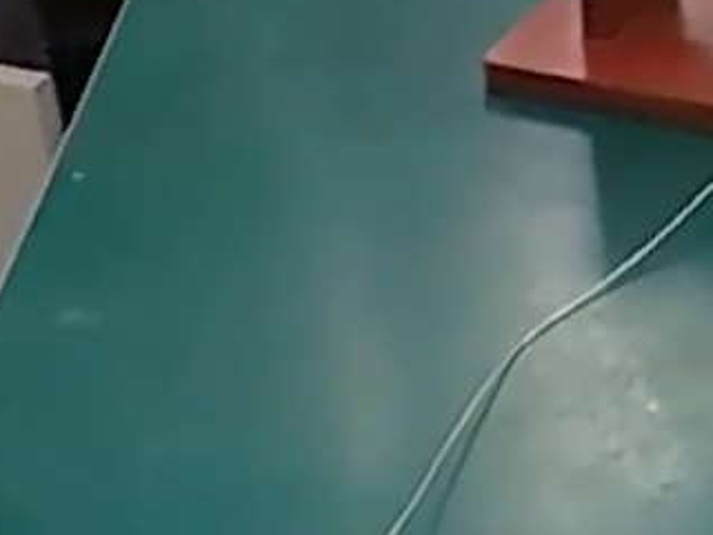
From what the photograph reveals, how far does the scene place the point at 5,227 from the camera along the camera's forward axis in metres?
0.975

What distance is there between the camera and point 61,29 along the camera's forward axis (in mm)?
1121

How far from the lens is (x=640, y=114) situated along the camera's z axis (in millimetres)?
483

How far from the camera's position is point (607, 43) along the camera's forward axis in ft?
1.699

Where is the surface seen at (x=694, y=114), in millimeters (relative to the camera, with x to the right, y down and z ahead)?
(97, -44, 473)

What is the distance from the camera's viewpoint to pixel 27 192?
0.951 metres

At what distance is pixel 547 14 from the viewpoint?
1.990ft

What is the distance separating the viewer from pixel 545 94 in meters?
0.506

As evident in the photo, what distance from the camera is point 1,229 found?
976 mm

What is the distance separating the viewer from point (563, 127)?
0.481 m
